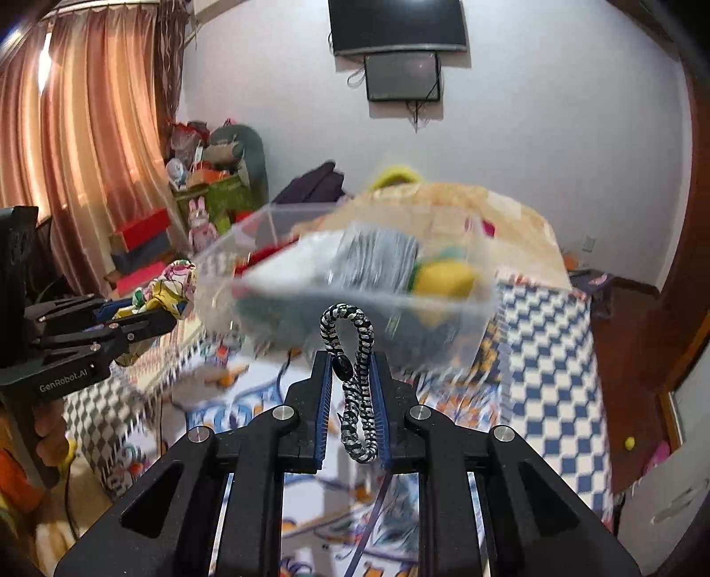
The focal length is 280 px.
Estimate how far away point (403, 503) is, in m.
0.121
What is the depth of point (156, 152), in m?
1.354
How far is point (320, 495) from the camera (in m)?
0.131
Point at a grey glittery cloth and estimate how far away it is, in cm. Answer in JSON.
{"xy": [378, 259], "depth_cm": 19.0}
